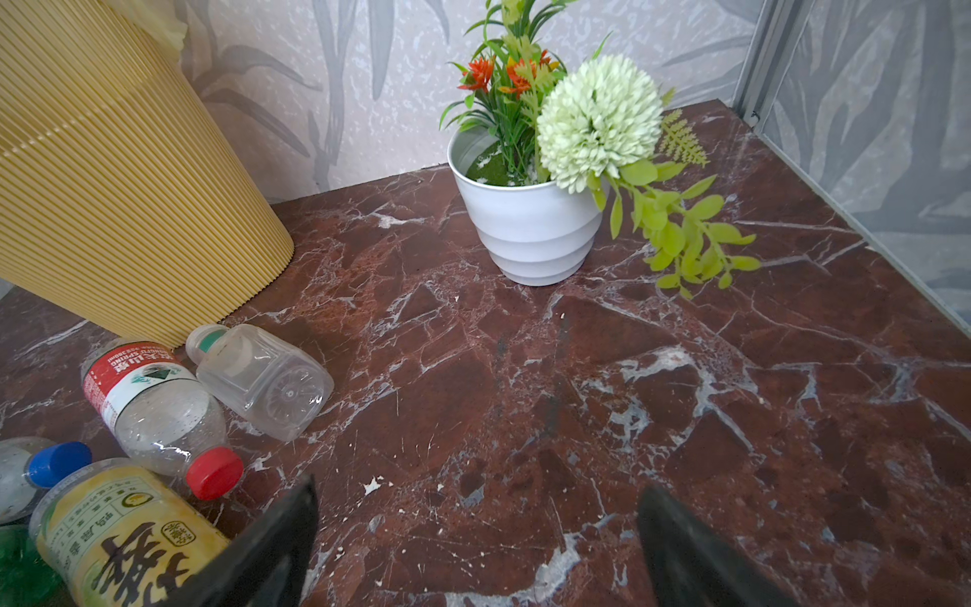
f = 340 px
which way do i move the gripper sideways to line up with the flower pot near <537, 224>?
Right.
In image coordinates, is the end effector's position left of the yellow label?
Nope.
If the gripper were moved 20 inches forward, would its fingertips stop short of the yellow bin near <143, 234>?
Nope.
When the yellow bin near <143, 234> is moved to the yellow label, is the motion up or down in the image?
Down.
